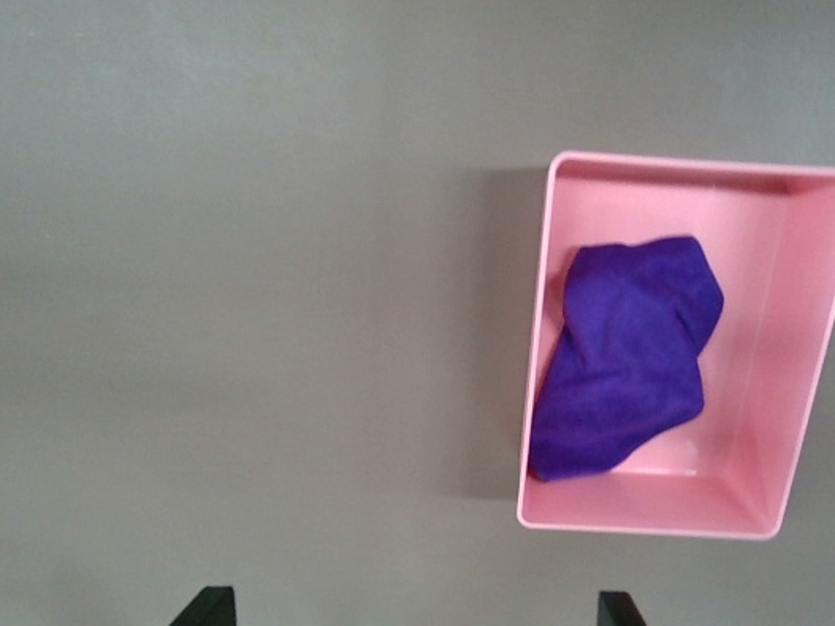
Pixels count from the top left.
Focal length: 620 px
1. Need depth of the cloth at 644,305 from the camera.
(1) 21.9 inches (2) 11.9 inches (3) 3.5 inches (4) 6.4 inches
(1) 21.9 inches
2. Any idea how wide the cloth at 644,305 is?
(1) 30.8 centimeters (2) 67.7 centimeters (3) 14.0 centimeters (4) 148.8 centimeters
(3) 14.0 centimeters
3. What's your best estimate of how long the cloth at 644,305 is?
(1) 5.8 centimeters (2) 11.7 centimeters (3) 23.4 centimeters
(3) 23.4 centimeters
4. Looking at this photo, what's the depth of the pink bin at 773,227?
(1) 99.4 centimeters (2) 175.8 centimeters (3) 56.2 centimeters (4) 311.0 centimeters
(3) 56.2 centimeters
